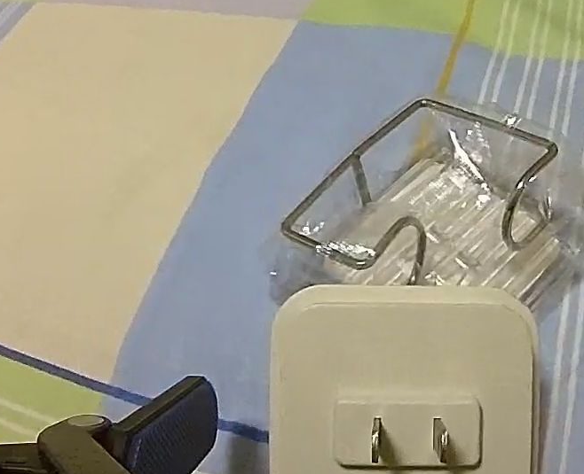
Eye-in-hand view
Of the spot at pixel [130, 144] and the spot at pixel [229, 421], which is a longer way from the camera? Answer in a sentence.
Of the spot at pixel [130, 144] and the spot at pixel [229, 421], the one sitting further away is the spot at pixel [130, 144].
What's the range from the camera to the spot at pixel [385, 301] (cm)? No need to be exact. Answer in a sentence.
From the viewpoint of this photo, the spot at pixel [385, 301] is 14 cm away.
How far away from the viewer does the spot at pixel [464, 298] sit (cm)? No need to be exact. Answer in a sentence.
Relative to the camera, the spot at pixel [464, 298] sits at a depth of 14 cm.
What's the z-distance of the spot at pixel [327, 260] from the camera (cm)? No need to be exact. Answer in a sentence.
The distance between the lens and the spot at pixel [327, 260] is 20 cm.
